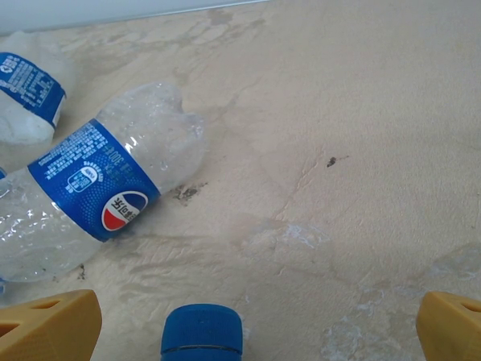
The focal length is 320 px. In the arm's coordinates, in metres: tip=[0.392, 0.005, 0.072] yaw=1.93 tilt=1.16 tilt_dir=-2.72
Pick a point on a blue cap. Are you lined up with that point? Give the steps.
Blue cap: at (201, 338)
Where the gripper would land if it went straight down: (276, 353)
Error right in the picture ≈ -0.023 m
Error up in the picture ≈ -0.003 m
Picture right, in the arm's axes = (cos(yaw), sin(yaw)) = (cos(1.93), sin(1.93)) = (-0.352, 0.936)
Picture up, in the arm's axes = (-sin(yaw), cos(yaw)) = (-0.936, -0.352)
Move = error right · picture right + error up · picture up = -0.023 · (-0.352, 0.936) + (-0.003) · (-0.936, -0.352) = (0.011, -0.020) m
Goal = tip + move = (0.392, 0.005) + (0.011, -0.020) = (0.403, -0.015) m
Distance to move = √(0.011² + (-0.020)²) = 0.023 m
Lined up (within 0.02 m)? 0.023 ≥ 0.02, so no
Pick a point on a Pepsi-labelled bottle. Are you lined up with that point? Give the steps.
Pepsi-labelled bottle: at (96, 189)
Where the gripper would land if it went straight down: (276, 353)
Error right in the picture ≈ -0.082 m
Error up in the picture ≈ 0.065 m
Picture right, in the arm's axes = (cos(yaw), sin(yaw)) = (cos(1.93), sin(1.93)) = (-0.352, 0.936)
Picture up, in the arm's axes = (-sin(yaw), cos(yaw)) = (-0.936, -0.352)
Move = error right · picture right + error up · picture up = -0.082 · (-0.352, 0.936) + 0.065 · (-0.936, -0.352) = (-0.032, -0.100) m
Goal = tip + move = (0.392, 0.005) + (-0.032, -0.100) = (0.360, -0.095) m
Distance to move = √((-0.032)² + (-0.100)²) = 0.105 m
Lined up (within 0.02 m)? 0.105 ≥ 0.02, so no
